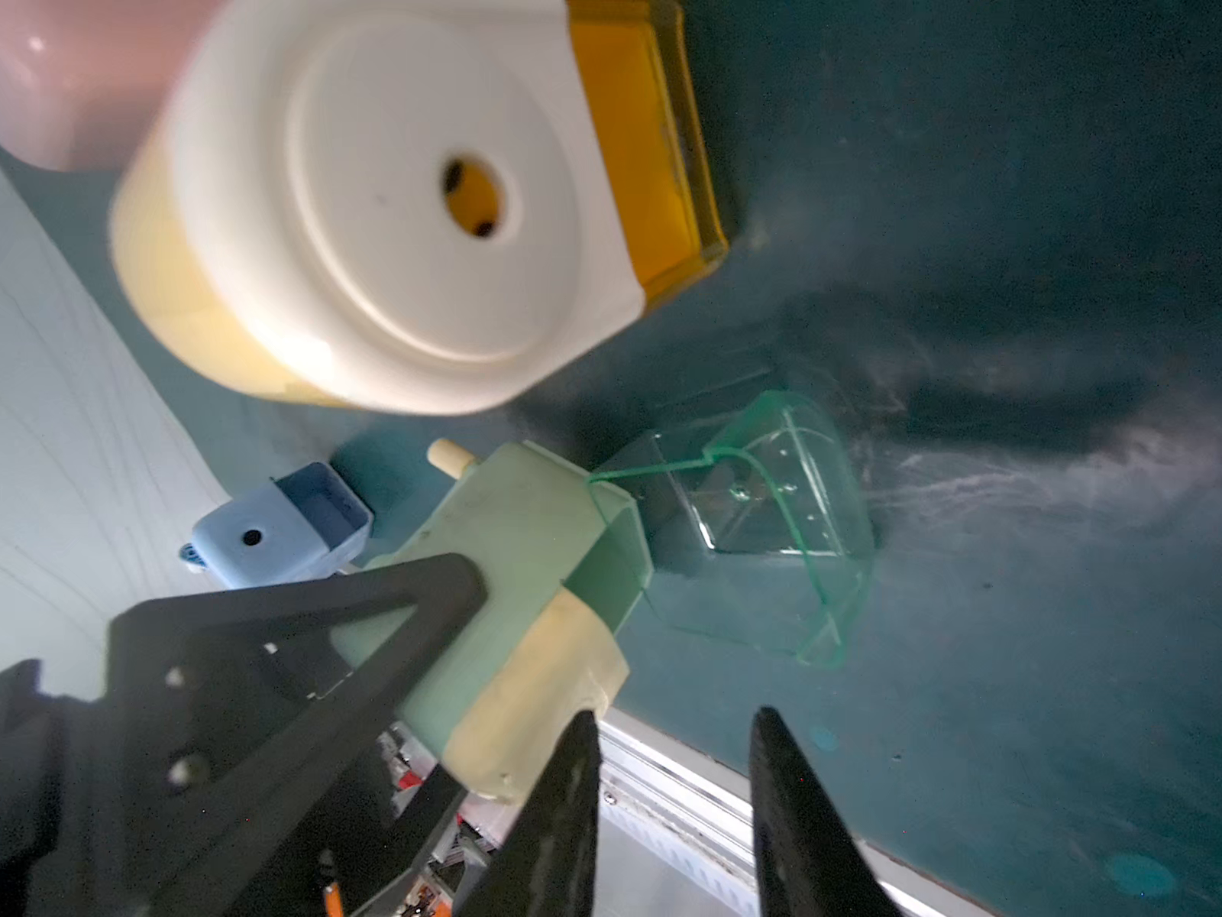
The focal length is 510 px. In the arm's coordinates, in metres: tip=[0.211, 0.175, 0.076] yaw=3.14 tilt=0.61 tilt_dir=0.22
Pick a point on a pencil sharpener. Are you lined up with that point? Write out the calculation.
Pencil sharpener: pixel (519, 523)
Where the gripper would land if lowered vertically: (804, 524)
Gap right in the picture ≈ -0.071 m
Gap up in the picture ≈ -0.006 m
Picture right, in the arm's axes = (cos(yaw), sin(yaw)) = (cos(3.14), sin(3.14)) = (-1.000, 0.002)
Picture up, in the arm's axes = (-sin(yaw), cos(yaw)) = (-0.002, -1.000)
Move = gap right * picture right + gap up * picture up = -0.071 * (-1.000, 0.002) + (-0.006) * (-0.002, -1.000) = (0.071, 0.006) m
New position = tip + move = (0.211, 0.175) + (0.071, 0.006) = (0.282, 0.181) m
Length of the move = sqrt(0.071^2 + 0.006^2) = 0.071 m
Lined up (within 0.02 m)? 0.071 >= 0.02, so no
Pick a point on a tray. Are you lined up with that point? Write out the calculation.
Tray: pixel (775, 539)
Where the gripper would land if lowered vertically: (804, 524)
Gap right in the picture ≈ -0.008 m
Gap up in the picture ≈ -0.009 m
Picture right, in the arm's axes = (cos(yaw), sin(yaw)) = (cos(3.14), sin(3.14)) = (-1.000, 0.002)
Picture up, in the arm's axes = (-sin(yaw), cos(yaw)) = (-0.002, -1.000)
Move = gap right * picture right + gap up * picture up = -0.008 * (-1.000, 0.002) + (-0.009) * (-0.002, -1.000) = (0.008, 0.009) m
New position = tip + move = (0.211, 0.175) + (0.008, 0.009) = (0.219, 0.184) m
Length of the move = sqrt(0.008^2 + 0.009^2) = 0.012 m
Lined up (within 0.02 m)? 0.012 < 0.02, so yes
